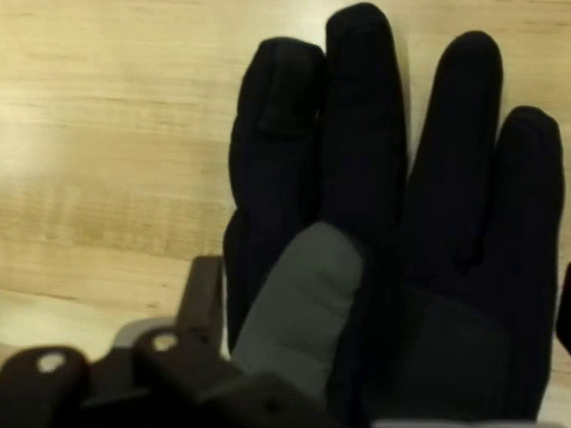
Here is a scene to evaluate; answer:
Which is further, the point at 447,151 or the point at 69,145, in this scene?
the point at 69,145

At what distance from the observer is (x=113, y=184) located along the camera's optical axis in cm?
27.3

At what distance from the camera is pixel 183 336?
0.116 m

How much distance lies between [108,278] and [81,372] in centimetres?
18.3

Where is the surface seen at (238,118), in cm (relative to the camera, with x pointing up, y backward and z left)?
(3.5, -22.7, 1.7)

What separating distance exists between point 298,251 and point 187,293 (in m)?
0.066

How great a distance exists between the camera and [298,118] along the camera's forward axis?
219 millimetres

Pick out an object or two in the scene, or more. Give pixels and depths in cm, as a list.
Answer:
- black glove (441, 226): 21.1 cm

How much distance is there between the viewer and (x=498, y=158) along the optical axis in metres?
0.209

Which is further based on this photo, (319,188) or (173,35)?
(173,35)

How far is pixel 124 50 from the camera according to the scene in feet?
0.858

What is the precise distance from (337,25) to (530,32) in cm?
7.3

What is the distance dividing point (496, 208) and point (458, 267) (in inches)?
0.93

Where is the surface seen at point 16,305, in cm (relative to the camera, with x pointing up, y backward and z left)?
(-4.4, -29.4, 12.8)

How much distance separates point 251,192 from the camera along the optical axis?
23.0cm

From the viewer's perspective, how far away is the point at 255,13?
0.246 meters

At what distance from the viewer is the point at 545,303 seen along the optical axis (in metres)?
0.205

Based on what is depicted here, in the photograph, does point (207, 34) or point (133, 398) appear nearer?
point (133, 398)
